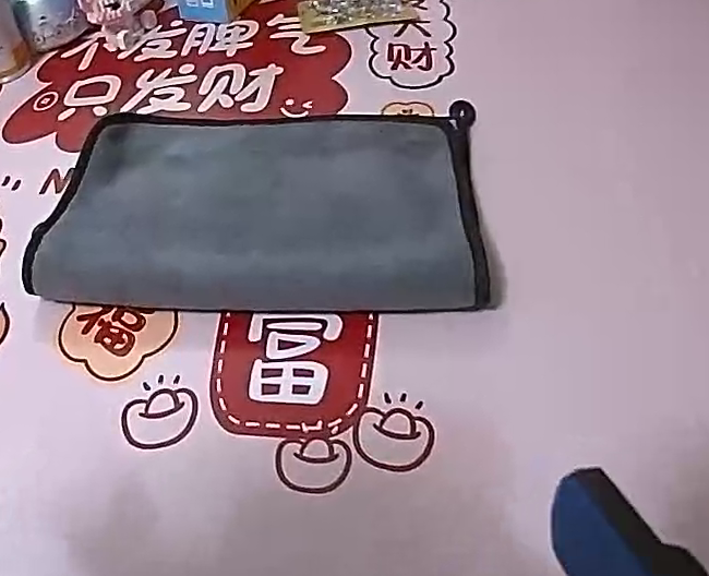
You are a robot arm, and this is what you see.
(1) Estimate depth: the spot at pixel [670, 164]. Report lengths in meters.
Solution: approximately 0.477 meters
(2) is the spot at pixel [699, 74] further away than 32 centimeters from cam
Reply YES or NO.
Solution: YES
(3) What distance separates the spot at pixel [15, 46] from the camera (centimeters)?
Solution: approximately 60.1 centimeters
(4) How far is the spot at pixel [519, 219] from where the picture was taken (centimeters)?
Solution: approximately 44.6 centimeters
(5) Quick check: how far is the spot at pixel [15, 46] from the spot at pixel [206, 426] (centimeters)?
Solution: approximately 49.1 centimeters
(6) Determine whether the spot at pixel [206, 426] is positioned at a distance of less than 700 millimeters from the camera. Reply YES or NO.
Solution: YES
